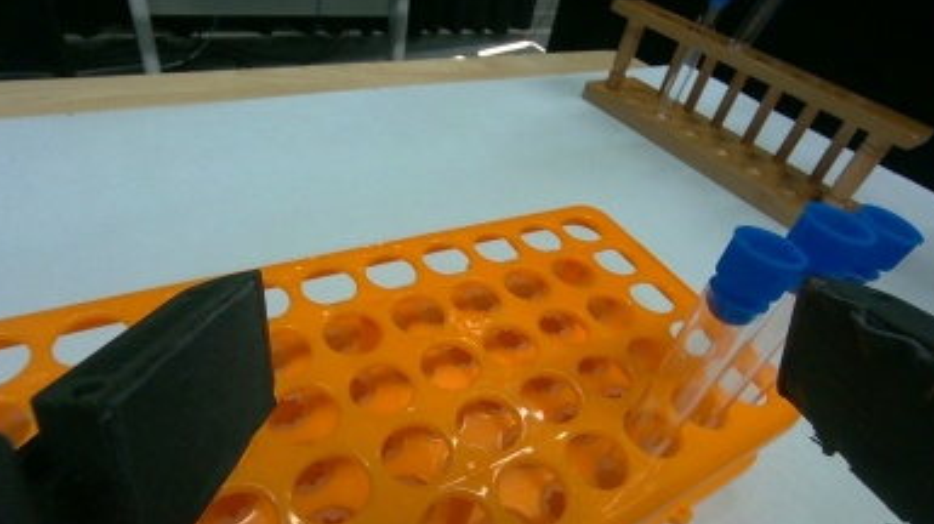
Would cropping away the left half of the photo leave the test tube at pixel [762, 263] in it?
yes
From the point of view of a person staring straight into this camera, is the test tube toward their left or right?
left
